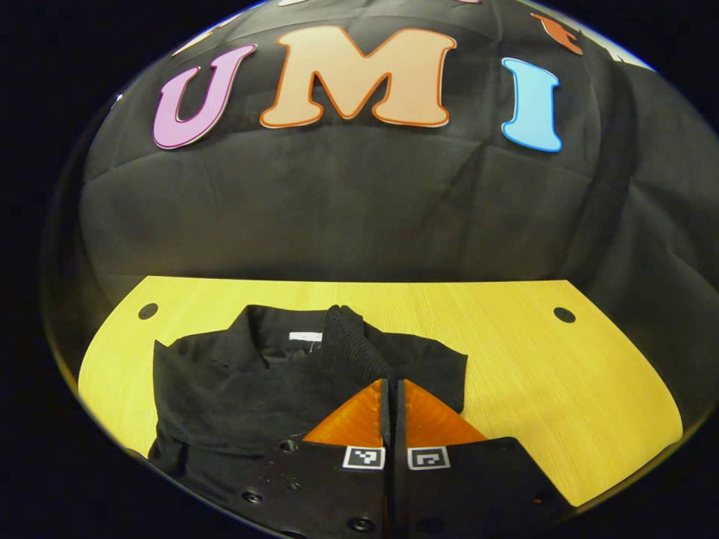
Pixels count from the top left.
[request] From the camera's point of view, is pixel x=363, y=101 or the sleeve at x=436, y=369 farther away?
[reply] Pixel x=363, y=101 is farther.
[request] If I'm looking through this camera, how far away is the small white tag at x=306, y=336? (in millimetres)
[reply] 328 mm, roughly.
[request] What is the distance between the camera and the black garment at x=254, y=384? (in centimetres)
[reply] Roughly 24.4 cm.
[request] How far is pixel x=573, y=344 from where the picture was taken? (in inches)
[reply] Somewhere near 10.4 in.
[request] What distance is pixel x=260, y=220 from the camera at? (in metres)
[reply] The camera is 0.434 m from pixel x=260, y=220.
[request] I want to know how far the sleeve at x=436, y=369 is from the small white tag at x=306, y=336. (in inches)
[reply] Looks like 7.3 in.
